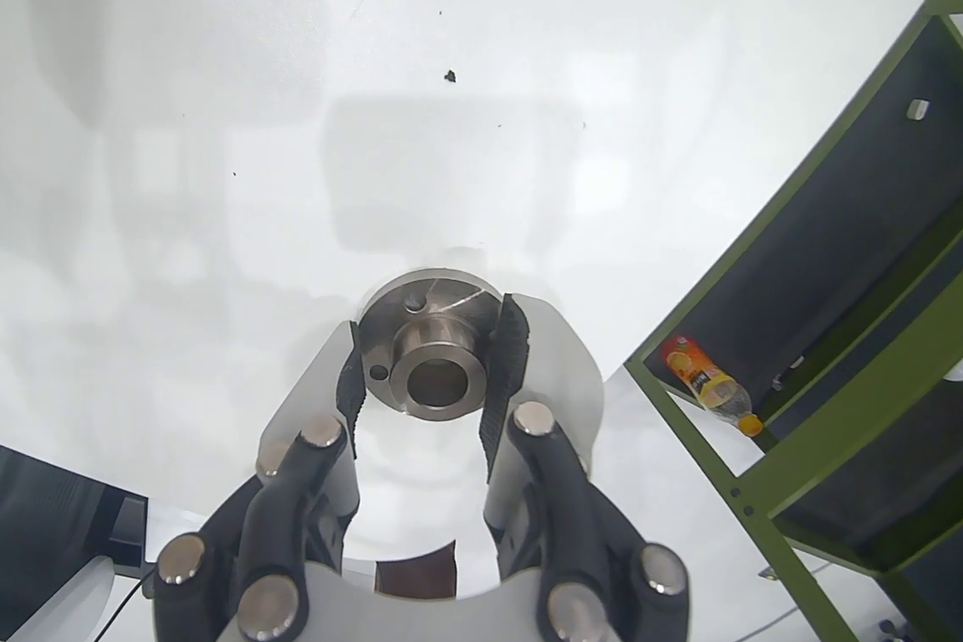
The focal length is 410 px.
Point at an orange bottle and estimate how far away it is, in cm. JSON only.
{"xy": [705, 382], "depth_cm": 65.3}
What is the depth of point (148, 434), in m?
0.167
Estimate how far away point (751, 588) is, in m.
1.372
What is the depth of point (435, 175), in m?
0.114
